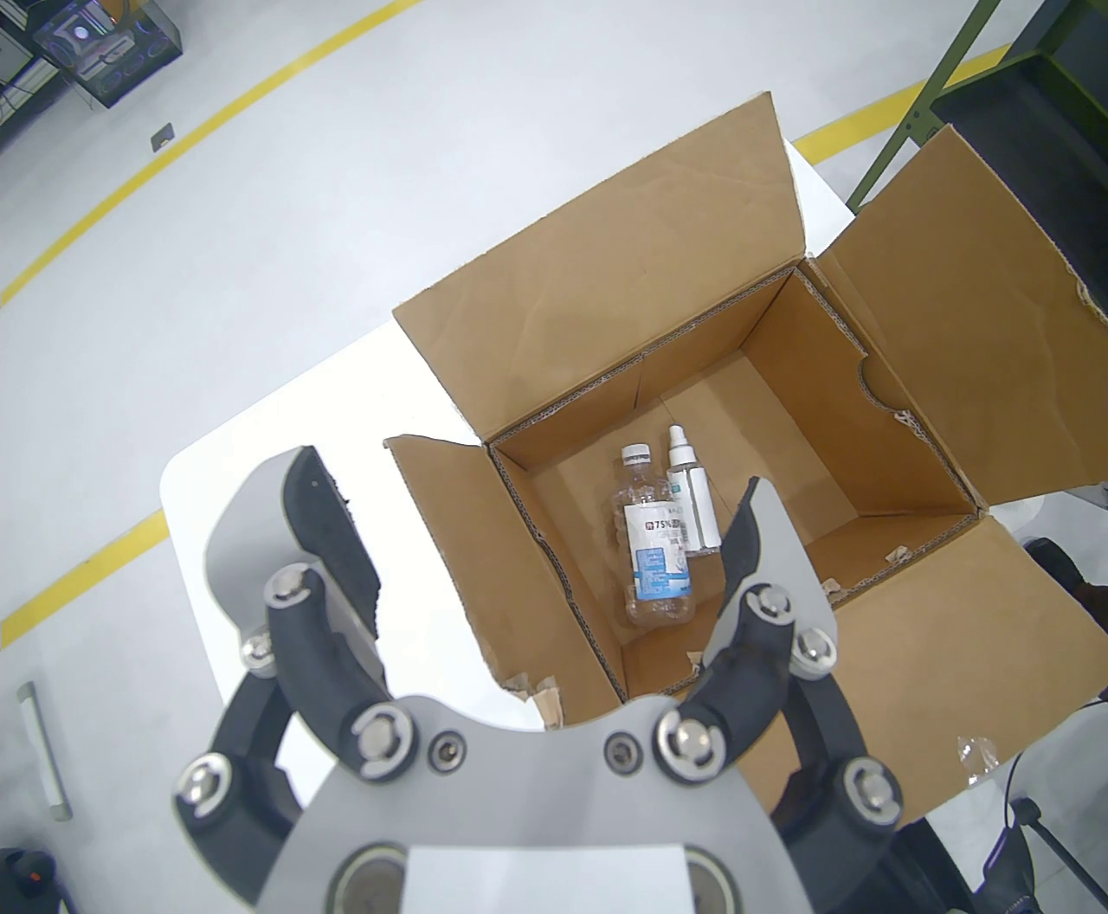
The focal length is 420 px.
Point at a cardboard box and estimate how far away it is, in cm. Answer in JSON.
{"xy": [910, 379], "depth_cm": 28.7}
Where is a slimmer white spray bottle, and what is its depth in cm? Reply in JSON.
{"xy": [686, 474], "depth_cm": 42.9}
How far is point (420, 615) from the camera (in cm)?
49.0
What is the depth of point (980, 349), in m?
0.238
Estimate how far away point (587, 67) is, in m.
1.318
